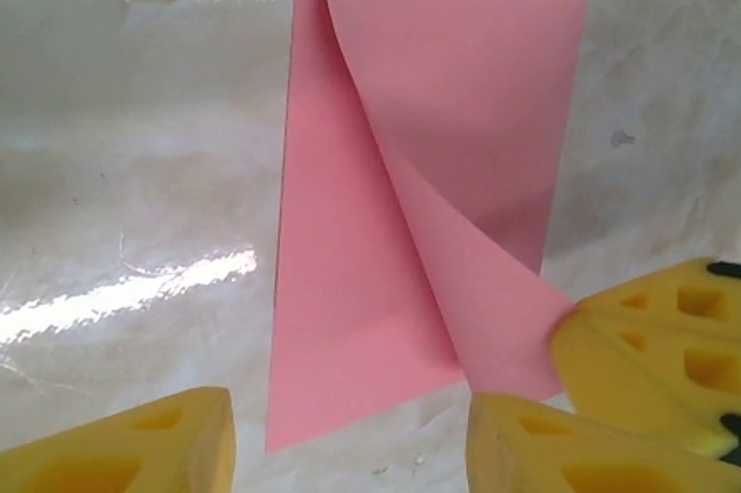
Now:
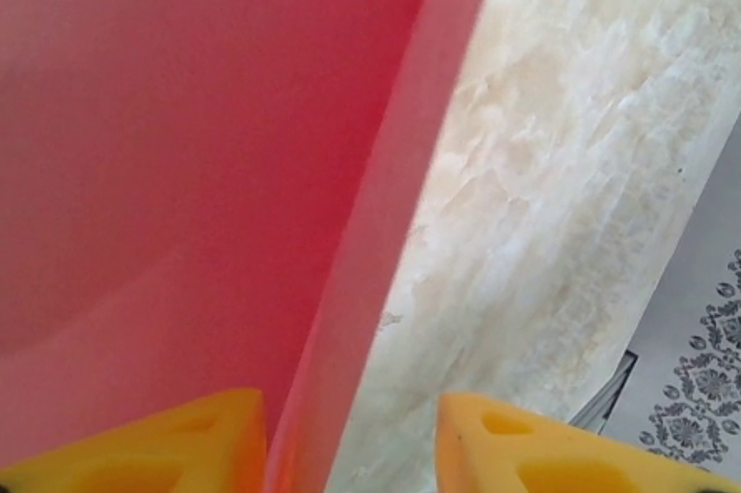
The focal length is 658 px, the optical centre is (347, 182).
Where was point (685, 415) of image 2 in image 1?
out of view
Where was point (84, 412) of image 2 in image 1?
[412, 140]
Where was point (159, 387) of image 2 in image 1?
[457, 136]
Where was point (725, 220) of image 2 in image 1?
out of view
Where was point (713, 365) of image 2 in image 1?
out of view
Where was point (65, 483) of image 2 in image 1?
on the gripper
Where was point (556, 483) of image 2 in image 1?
on the gripper
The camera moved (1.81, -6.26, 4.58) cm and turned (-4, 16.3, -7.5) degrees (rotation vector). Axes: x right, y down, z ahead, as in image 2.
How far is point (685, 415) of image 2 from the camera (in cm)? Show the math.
Match in image 1: out of view, so can't triangulate
Depth by eye: about 62.4 cm
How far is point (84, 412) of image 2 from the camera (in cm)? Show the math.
Match in image 1: (412, 140)
Lens distortion: small
With the camera's turn undone = (412, 140) rotated by (4, -16.3, 7.5) degrees = (232, 89)
Disparity in y = 89 - 412 = -323 px
Pixels from centre = 89 - 182 = -93 px
Depth = (focal length * move down - pixels from centre * move ahead) / disparity = (658 * (-6.26) - (-93) * 4.58) / (-323) = (-4119.08 - (-425.94)) / (-323) = -3693.14 / (-323) = 11.4 cm
